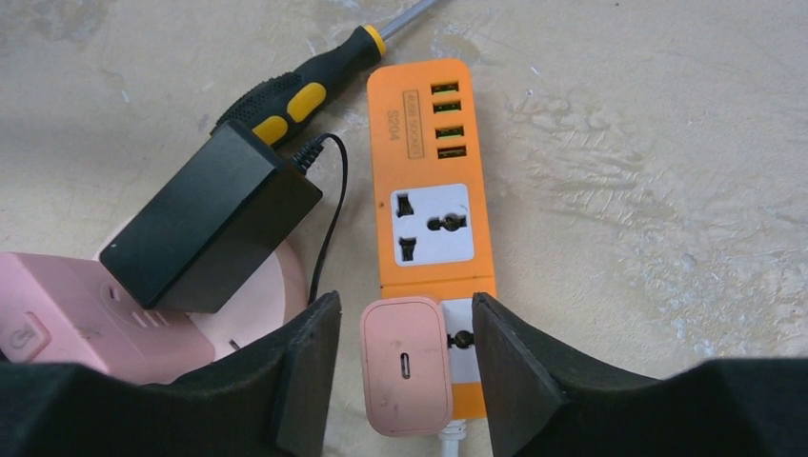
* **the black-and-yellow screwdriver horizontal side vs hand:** Left
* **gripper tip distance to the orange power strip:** 1.3 in
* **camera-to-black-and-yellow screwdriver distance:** 7.8 in
